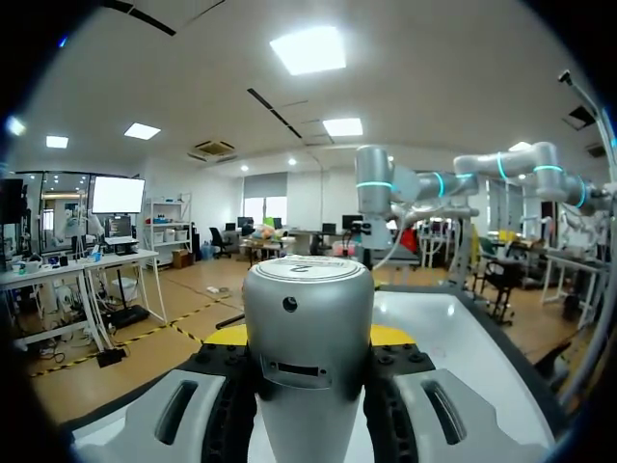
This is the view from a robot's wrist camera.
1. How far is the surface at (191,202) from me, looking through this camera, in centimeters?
433.7 centimeters
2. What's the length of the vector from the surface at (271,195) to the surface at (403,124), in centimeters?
382.5 centimeters
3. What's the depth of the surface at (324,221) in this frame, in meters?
5.028 meters
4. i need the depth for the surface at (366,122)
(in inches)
110.0 inches
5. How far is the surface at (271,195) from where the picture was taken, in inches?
213.7 inches
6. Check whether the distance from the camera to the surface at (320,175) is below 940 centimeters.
yes
